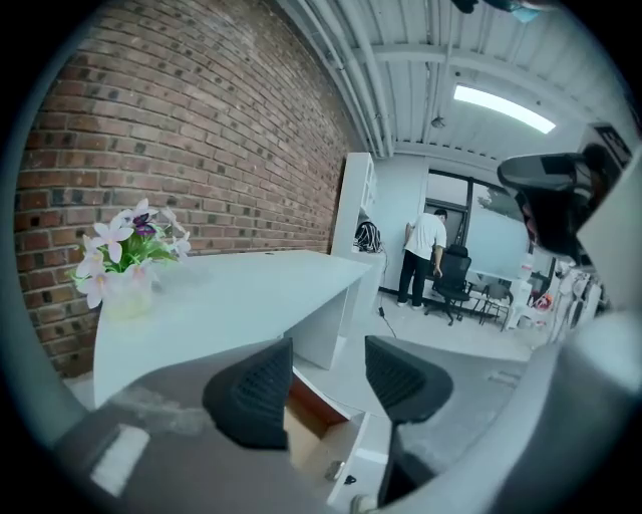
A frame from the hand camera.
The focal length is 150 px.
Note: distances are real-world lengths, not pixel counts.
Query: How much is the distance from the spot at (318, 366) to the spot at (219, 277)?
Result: 34.9 inches.
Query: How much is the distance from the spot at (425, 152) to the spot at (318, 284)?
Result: 120.3 inches.
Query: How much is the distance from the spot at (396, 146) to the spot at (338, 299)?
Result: 116.5 inches.
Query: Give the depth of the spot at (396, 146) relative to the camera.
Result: 87.2 inches.
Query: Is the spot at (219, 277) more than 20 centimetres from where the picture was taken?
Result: Yes.
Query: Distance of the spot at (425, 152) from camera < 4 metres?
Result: Yes.
